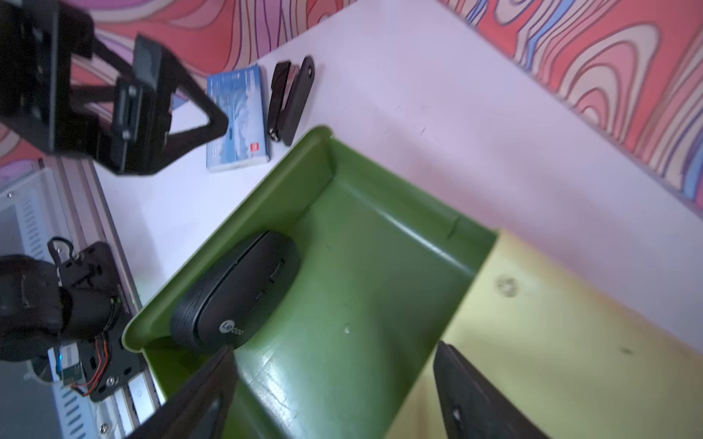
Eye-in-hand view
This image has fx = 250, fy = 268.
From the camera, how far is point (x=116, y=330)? 0.333 m
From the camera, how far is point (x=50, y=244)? 0.360 m
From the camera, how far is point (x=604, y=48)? 0.356 m
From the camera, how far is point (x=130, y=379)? 0.319 m
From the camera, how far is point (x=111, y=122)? 0.135 m
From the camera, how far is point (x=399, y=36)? 0.471 m
